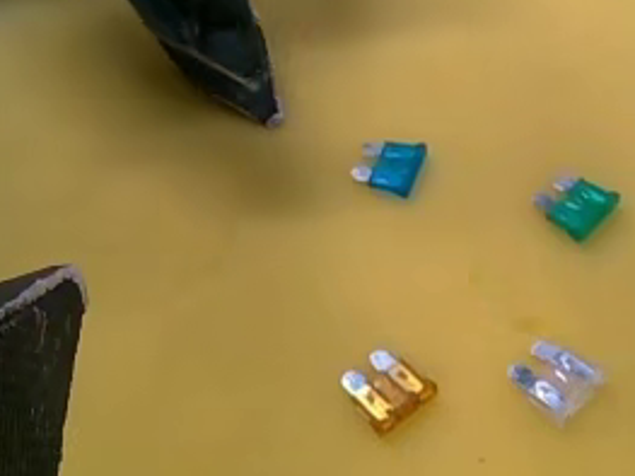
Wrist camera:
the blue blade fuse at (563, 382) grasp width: 0.02 m
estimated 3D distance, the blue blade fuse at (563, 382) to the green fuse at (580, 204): 0.05 m
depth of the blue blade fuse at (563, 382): 0.23 m
